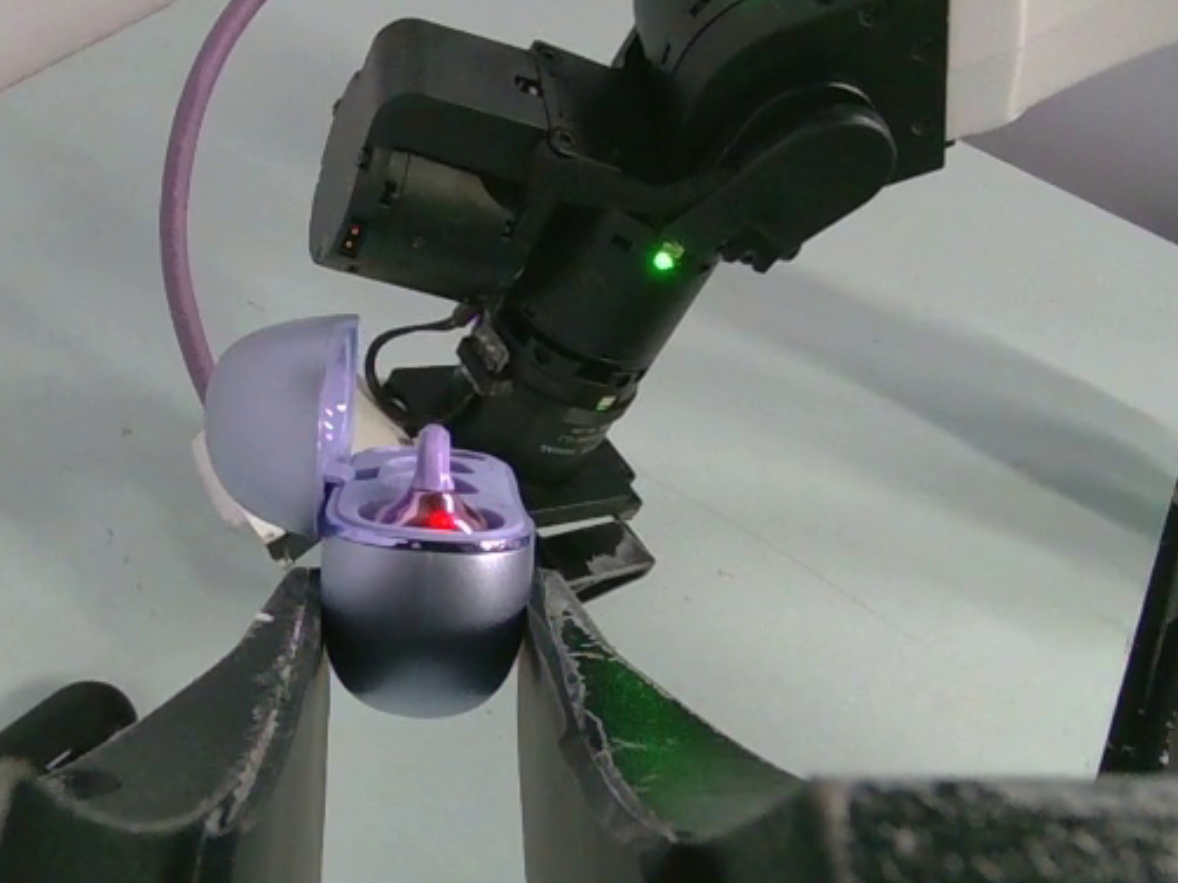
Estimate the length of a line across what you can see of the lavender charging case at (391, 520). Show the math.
Physical size ≈ 5.3 cm
Opposite edges: (273, 325), (494, 690)
Apparent size = √((494 − 273)² + (690 − 325)²) = 427 px
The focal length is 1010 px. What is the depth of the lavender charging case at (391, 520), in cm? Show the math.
Distance from the camera = focal length × physical size / apparent size = 1010 × 5.3 / 427 = 12.5 cm
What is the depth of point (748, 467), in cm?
52.9
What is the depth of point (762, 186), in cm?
24.7
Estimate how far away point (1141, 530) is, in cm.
54.0
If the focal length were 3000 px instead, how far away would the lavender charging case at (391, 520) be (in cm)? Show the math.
Distance from the camera = focal length × physical size / apparent size = 3000 × 5.3 / 427 = 37.2 cm
